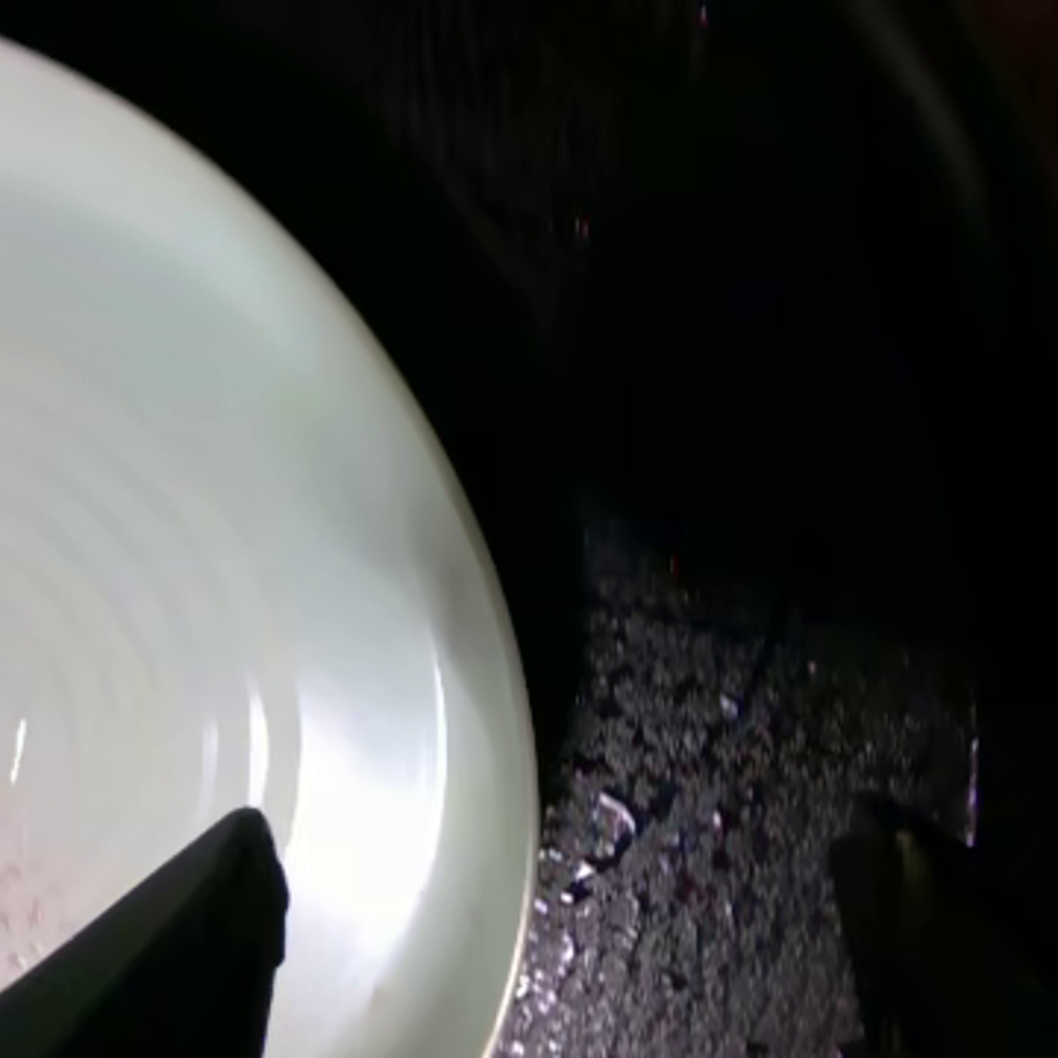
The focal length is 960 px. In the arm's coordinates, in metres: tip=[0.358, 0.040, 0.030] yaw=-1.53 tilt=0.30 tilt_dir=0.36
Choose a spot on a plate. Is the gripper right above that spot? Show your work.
Plate: pixel (51, 598)
Spot straight below the gripper: (562, 737)
Error right in the picture ~ -0.059 m
Error up in the picture ~ 0.023 m
Picture right, in the arm's axes = (cos(yaw), sin(yaw)) = (cos(-1.53), sin(-1.53)) = (0.041, -0.999)
Picture up, in the arm's axes = (-sin(yaw), cos(yaw)) = (0.999, 0.041)
Move = error right * picture right + error up * picture up = -0.059 * (0.041, -0.999) + 0.023 * (0.999, 0.041) = (0.021, 0.060) m
New position = tip + move = (0.358, 0.040) + (0.021, 0.060) = (0.379, 0.100) m
Length of the move = sqrt(0.021**2 + 0.060**2) = 0.064 m
Lined up (within 0.02 m)? 0.064 >= 0.02, so no
